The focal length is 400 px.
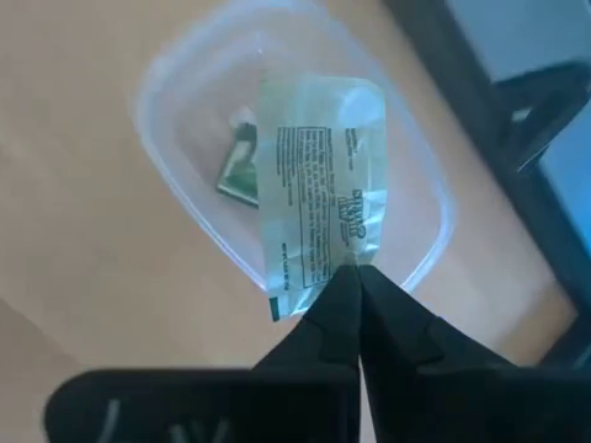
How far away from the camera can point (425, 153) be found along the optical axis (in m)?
0.235

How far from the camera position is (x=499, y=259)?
259 millimetres

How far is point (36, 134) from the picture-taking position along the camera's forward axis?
0.174 metres

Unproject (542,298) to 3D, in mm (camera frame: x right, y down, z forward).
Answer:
(172, 54, 271)

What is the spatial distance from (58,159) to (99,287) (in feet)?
0.197

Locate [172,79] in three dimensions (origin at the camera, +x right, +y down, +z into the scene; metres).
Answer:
(-0.057, -0.067, 0.188)

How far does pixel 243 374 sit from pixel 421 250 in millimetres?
222

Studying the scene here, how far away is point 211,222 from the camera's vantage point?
199 mm

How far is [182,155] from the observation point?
0.192 meters

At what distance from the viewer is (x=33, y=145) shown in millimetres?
174

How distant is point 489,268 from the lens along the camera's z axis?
257 mm

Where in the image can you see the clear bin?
(207, 142)

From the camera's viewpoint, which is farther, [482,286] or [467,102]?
[482,286]

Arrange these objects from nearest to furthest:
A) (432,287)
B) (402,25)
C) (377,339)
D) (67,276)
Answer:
(377,339) < (67,276) < (402,25) < (432,287)

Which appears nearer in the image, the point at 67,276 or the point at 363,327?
the point at 363,327

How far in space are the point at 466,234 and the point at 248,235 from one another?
0.461 feet

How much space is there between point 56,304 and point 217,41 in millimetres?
143

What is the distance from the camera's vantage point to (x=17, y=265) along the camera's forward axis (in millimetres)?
177
